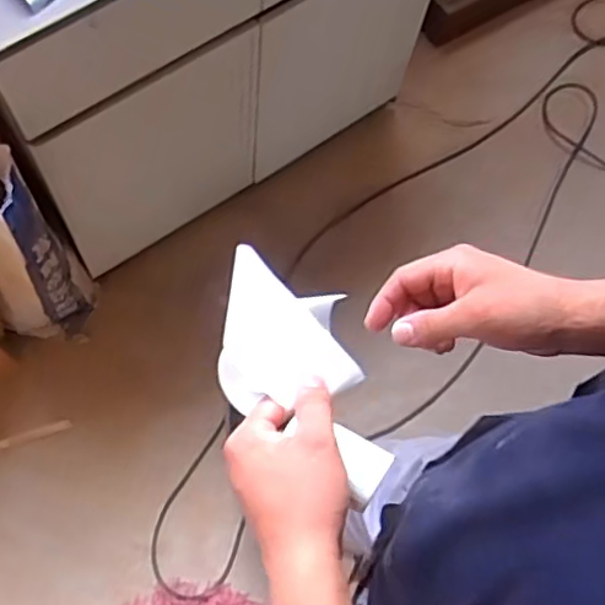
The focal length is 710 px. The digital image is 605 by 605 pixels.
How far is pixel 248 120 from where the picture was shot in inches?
59.31

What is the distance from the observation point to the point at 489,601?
346mm

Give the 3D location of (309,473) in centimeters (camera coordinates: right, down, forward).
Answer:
(0.1, 9.9, 42.0)

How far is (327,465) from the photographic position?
42.3cm

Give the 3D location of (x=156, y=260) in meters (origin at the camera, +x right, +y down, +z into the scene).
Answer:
(-0.361, -0.103, 1.672)

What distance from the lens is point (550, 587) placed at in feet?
1.00

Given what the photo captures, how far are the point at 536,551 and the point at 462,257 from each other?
0.759ft

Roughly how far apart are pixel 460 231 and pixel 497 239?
0.10 metres

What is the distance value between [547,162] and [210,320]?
38.66 inches

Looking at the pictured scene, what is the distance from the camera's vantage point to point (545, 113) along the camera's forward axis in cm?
201.2

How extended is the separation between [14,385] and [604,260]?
1.50 m

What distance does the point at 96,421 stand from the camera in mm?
1526

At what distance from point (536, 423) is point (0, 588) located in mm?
1327

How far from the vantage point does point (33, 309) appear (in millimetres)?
1398

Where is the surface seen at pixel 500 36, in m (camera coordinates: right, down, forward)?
(0.563, -0.788, 2.150)

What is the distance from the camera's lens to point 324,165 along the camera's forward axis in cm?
182.4

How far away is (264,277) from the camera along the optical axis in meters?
0.49
